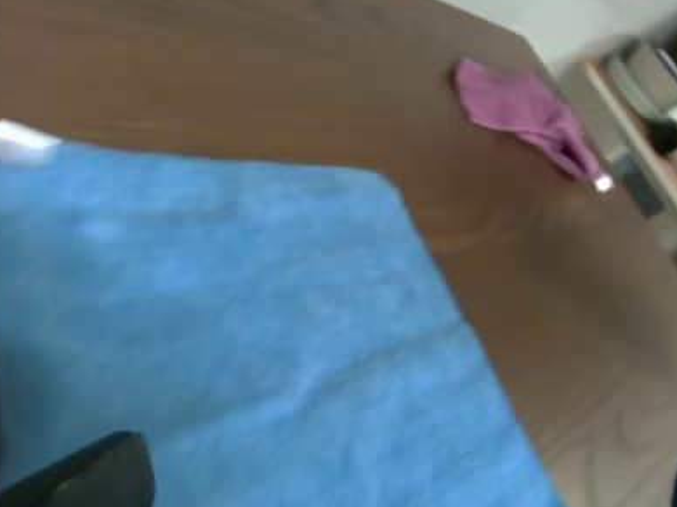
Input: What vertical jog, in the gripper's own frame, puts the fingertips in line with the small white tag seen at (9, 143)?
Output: up: 14 mm
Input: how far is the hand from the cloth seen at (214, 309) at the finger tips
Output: approximately 193 mm
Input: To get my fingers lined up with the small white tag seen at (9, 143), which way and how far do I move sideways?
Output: left: 169 mm
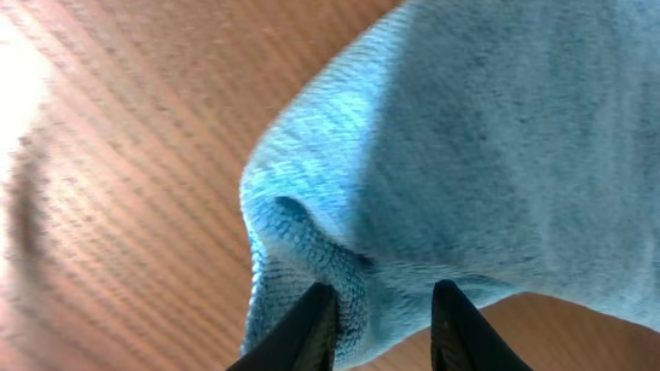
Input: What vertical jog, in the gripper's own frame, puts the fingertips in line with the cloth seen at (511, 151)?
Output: up: 30 mm
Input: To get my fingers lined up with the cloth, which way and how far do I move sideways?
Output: right: 35 mm
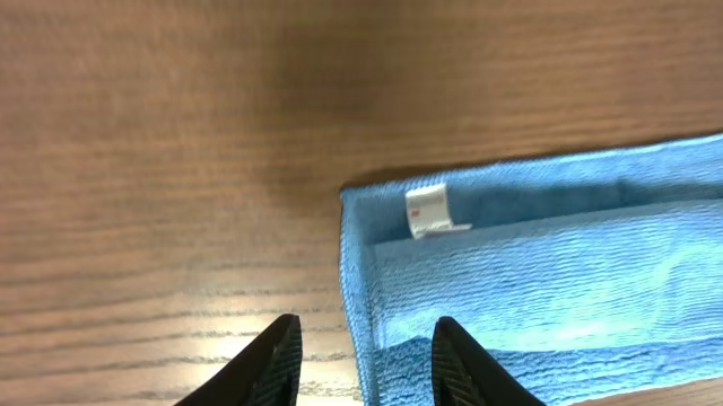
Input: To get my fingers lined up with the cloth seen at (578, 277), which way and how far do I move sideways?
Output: right: 98 mm
